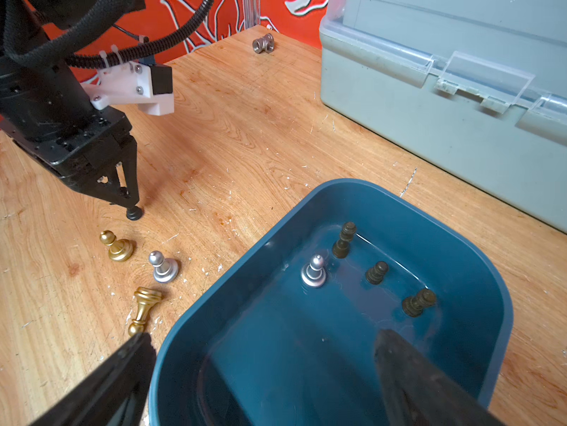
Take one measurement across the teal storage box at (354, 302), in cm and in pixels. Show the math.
Real span ≈ 22.4 cm
Opposite edges: (195, 302), (511, 302)
Span in pixels = 511 - 195 = 316 px
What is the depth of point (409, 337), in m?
0.213
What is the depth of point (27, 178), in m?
0.349
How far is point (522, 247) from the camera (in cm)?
26.1
